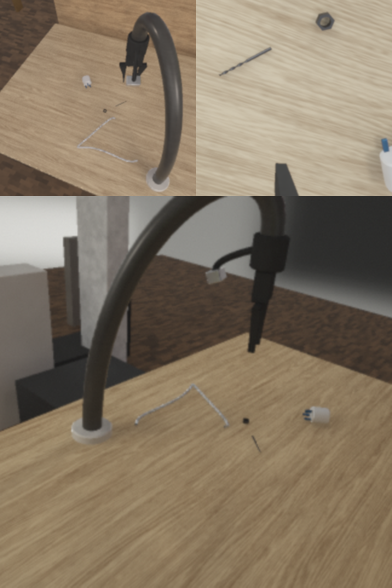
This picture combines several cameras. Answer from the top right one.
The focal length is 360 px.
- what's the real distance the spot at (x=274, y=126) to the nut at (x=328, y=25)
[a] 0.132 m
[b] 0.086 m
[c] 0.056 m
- [a] 0.132 m
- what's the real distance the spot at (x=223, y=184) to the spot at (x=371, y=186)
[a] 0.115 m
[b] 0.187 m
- [b] 0.187 m
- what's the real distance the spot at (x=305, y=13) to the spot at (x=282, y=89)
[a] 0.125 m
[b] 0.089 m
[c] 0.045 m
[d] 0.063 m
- [b] 0.089 m
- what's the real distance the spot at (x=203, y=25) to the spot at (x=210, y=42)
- 0.020 m
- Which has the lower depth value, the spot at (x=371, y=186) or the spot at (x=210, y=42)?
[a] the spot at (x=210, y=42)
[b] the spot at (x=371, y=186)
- [a] the spot at (x=210, y=42)
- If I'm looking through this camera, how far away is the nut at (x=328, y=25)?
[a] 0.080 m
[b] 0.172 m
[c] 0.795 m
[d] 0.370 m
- [d] 0.370 m
